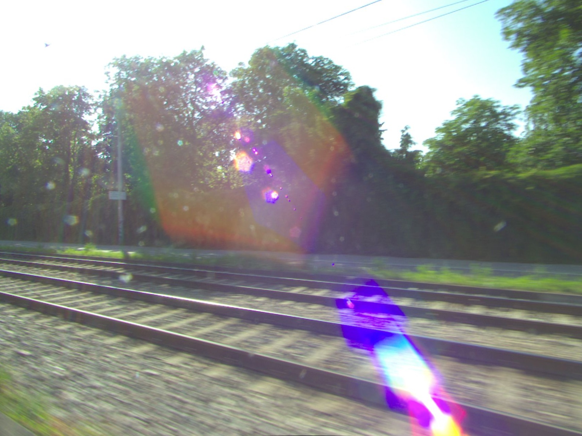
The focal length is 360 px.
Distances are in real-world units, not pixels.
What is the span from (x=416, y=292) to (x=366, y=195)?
689 cm

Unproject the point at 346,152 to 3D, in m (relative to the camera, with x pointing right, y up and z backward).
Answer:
(2.38, 2.71, -15.23)

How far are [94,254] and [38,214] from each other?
1961cm

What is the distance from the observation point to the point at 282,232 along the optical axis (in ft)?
55.5

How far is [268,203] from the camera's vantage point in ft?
55.9

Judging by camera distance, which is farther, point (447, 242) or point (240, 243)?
point (240, 243)

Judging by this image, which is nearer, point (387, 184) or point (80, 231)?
point (387, 184)

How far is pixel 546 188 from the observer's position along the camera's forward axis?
35.9 feet

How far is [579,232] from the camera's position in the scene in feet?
34.8

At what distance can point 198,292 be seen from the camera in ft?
27.1

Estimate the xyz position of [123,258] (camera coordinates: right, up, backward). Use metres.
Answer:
(-6.83, -1.59, -14.83)

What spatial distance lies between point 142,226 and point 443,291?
19434 mm

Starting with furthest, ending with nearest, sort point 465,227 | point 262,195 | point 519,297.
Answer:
point 262,195, point 465,227, point 519,297

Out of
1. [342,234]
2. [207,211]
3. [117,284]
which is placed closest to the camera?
[117,284]

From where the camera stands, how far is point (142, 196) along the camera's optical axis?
71.7 ft

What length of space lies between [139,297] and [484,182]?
1103cm

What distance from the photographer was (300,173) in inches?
614

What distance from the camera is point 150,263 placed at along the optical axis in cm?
1358

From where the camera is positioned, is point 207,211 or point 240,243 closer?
point 240,243

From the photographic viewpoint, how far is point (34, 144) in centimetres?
3473

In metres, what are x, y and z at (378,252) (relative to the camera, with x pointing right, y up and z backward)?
(3.50, -1.34, -14.12)

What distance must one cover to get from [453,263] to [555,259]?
3.01 meters

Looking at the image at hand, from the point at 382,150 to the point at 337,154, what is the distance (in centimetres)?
192
